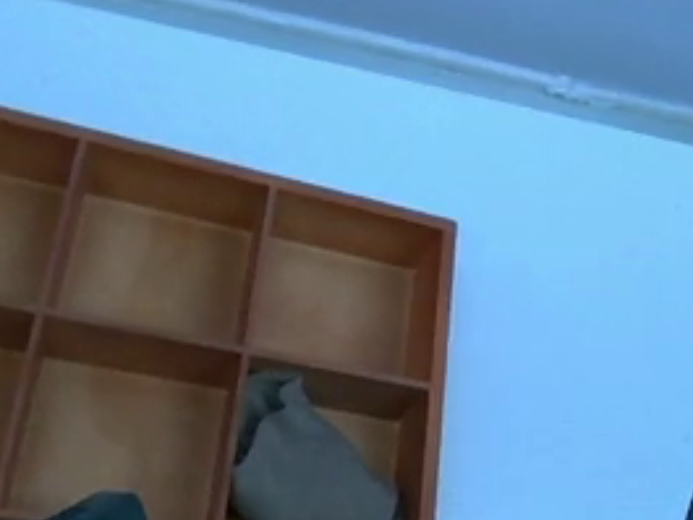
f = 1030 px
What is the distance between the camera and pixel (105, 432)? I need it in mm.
Approximately 453 millimeters
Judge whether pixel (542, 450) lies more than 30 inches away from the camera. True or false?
False
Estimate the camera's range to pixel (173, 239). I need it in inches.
Approximately 19.9 inches
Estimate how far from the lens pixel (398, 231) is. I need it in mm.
Approximately 502 millimeters
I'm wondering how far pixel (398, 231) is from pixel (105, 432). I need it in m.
Approximately 0.165 meters
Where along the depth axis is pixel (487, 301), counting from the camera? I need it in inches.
Approximately 21.2 inches
